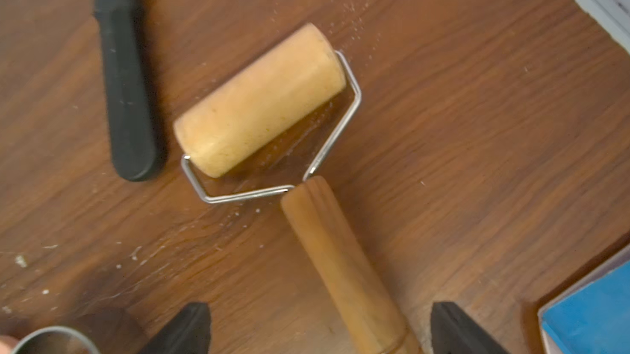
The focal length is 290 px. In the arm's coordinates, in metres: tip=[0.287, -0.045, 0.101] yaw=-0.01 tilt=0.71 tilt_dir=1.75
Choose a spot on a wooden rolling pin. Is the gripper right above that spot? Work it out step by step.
Wooden rolling pin: at (260, 100)
Going straight down, the gripper lands at: (319, 285)
Gap right in the image ≈ -0.031 m
Gap up in the image ≈ 0.090 m
Image right, in the arm's axes = (cos(yaw), sin(yaw)) = (cos(-0.01), sin(-0.01)) = (1.000, -0.010)
Image up, in the arm's axes = (-sin(yaw), cos(yaw)) = (0.010, 1.000)
Move = gap right × image right + gap up × image up = -0.031 × (1.000, -0.010) + 0.090 × (0.010, 1.000) = (-0.030, 0.090) m
Target = tip + move = (0.287, -0.045) + (-0.030, 0.090) = (0.257, 0.045) m
Length of the move = √((-0.030)² + 0.090²) = 0.095 m
Lined up (within 0.02 m)? 0.095 ≥ 0.02, so no
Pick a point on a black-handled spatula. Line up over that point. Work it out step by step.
Black-handled spatula: at (128, 74)
Going straight down, the gripper lands at: (319, 285)
Gap right in the image ≈ -0.134 m
Gap up in the image ≈ 0.123 m
Image right, in the arm's axes = (cos(yaw), sin(yaw)) = (cos(-0.01), sin(-0.01)) = (1.000, -0.010)
Image up, in the arm's axes = (-sin(yaw), cos(yaw)) = (0.010, 1.000)
Move = gap right × image right + gap up × image up = -0.134 × (1.000, -0.010) + 0.123 × (0.010, 1.000) = (-0.133, 0.124) m
Target = tip + move = (0.287, -0.045) + (-0.133, 0.124) = (0.154, 0.079) m
Length of the move = √((-0.133)² + 0.124²) = 0.182 m
Lined up before the move (within 0.02 m)? 0.182 ≥ 0.02, so no
